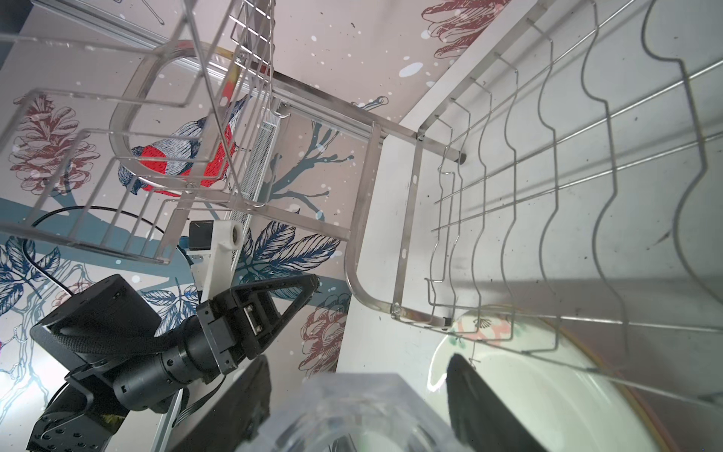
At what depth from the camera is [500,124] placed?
0.32 m

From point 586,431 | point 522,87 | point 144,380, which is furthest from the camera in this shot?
point 522,87

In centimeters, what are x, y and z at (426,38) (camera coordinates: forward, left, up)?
(51.7, -13.4, 35.2)

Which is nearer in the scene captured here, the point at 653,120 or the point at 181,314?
the point at 653,120

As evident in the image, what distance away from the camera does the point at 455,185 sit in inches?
15.03

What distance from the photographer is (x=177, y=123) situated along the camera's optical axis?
27.42 inches

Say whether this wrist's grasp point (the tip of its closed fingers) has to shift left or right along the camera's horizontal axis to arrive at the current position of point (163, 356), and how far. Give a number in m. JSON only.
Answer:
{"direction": "left", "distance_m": 0.189}

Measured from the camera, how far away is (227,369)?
0.23 m

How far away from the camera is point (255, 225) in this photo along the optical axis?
73.1cm

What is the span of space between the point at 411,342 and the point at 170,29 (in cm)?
88.4

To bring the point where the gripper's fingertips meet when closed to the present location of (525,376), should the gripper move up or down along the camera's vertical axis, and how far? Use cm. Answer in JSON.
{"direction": "down", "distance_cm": 5.8}

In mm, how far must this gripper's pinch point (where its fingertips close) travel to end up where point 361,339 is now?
515

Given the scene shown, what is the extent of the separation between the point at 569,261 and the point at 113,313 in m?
0.40

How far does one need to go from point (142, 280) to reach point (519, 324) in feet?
2.64

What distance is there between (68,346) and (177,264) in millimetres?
503

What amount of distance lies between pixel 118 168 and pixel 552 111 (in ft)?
2.95

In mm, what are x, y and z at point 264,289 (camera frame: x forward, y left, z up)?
(259, 98, -64)

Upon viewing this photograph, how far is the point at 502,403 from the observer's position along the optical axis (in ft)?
0.23

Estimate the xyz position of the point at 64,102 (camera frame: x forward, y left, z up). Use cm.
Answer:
(62.5, 72.9, 27.7)

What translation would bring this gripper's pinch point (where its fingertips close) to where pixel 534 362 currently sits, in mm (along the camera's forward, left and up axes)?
(87, -126, -44)

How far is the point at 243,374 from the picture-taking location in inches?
3.17

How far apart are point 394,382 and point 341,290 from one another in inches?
28.68

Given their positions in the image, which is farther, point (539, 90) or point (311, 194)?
point (311, 194)

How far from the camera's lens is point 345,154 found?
32.91 inches

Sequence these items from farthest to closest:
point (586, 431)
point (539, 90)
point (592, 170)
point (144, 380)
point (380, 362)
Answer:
point (380, 362) → point (539, 90) → point (144, 380) → point (592, 170) → point (586, 431)

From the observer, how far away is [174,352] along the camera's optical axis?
0.24m

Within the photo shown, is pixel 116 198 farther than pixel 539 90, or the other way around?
pixel 116 198
